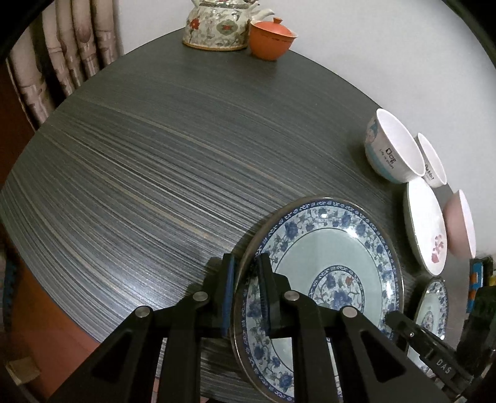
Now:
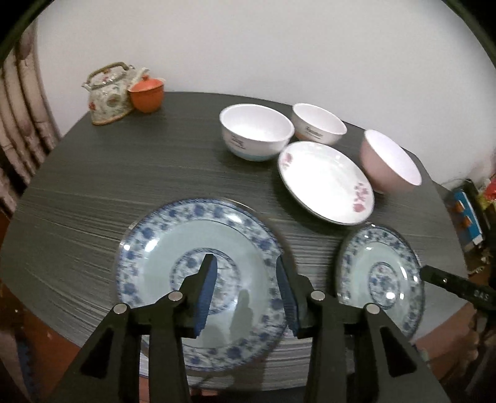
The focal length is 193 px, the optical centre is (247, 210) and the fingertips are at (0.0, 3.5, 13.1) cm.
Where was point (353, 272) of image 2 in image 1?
[418, 316]
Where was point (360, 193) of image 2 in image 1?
[438, 244]
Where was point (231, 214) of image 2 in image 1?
[370, 235]
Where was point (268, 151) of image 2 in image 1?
[401, 176]
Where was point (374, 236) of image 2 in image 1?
[435, 289]
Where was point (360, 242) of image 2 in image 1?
[428, 291]
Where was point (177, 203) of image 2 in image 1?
[330, 202]
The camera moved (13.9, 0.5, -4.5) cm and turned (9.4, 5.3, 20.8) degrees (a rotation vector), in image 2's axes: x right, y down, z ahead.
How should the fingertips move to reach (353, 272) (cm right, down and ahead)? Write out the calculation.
Same point in image 1: (418, 316)
Lens distortion: too large to triangulate
Estimated depth ≈ 21.2 cm
Right of the camera ≈ 13.6 cm
Down from the camera ≈ 8.0 cm
Offset = (right, down, depth) - fingertips = (13.6, 8.0, 21.2) - (0.0, 3.5, 13.1) = (13.6, 4.5, 8.1) cm
Between the fingers? no
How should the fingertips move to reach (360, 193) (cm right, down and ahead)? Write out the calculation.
Same point in image 1: (438, 244)
Lens distortion: too large to triangulate
Estimated depth ≈ 29.0 cm
Right of the camera ≈ 19.3 cm
Down from the camera ≈ -3.0 cm
Offset = (right, down, depth) - fingertips = (19.3, -3.0, 29.0) - (0.0, 3.5, 13.1) = (19.3, -6.5, 15.9) cm
Between the fingers? no
